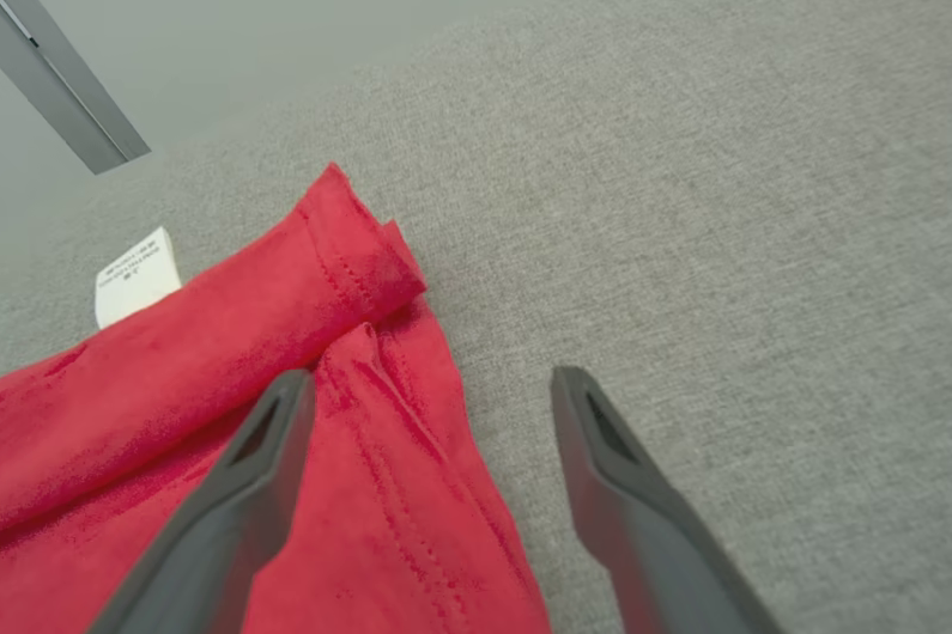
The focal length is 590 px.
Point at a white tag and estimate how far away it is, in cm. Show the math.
Pixel: (137, 279)
Edges: (95, 302), (173, 255)
Size in pixels = √((173 − 95)² + (302 − 255)²) = 91 px
Real size ≈ 2.8 cm
Distance = focal length × real size ÷ size in pixels = 590 × 2.8 ÷ 91 = 18.2 cm
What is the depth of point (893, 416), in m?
0.115
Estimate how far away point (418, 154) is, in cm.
22.5
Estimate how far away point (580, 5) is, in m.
0.273
